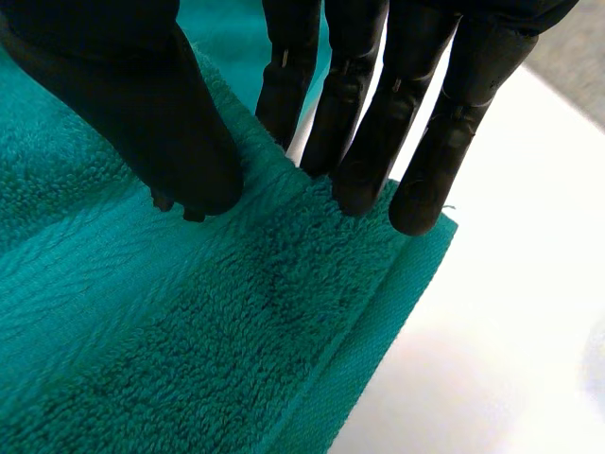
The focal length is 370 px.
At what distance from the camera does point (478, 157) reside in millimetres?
294

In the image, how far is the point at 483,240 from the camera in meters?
0.232

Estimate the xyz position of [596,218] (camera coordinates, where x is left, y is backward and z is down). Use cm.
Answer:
(-24.9, -30.9, -0.4)

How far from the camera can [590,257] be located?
0.876 feet

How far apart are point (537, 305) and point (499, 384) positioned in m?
0.068

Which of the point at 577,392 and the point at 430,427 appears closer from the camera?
the point at 430,427

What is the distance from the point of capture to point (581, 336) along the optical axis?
0.212 m

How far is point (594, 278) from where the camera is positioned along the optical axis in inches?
9.91

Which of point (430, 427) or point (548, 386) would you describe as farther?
point (548, 386)

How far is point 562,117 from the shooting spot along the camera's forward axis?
0.441m

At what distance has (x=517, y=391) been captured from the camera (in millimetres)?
173

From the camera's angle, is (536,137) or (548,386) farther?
(536,137)

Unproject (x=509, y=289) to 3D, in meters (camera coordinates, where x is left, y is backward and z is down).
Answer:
(-0.121, -0.213, 0.038)

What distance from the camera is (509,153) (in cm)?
32.0

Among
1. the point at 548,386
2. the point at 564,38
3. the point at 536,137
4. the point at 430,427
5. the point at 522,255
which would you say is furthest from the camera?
the point at 564,38

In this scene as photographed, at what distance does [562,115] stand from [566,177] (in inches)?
6.29

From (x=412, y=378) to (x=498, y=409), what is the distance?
0.144ft

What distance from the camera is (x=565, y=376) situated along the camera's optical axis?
18.9cm

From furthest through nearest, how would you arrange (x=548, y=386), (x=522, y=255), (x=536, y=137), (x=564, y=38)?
(x=564, y=38) → (x=536, y=137) → (x=522, y=255) → (x=548, y=386)

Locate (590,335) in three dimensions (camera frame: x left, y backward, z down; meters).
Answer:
(-0.169, -0.215, 0.065)

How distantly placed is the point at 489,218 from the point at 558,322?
0.240 ft

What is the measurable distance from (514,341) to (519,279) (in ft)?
0.153

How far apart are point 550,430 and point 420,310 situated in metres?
0.076
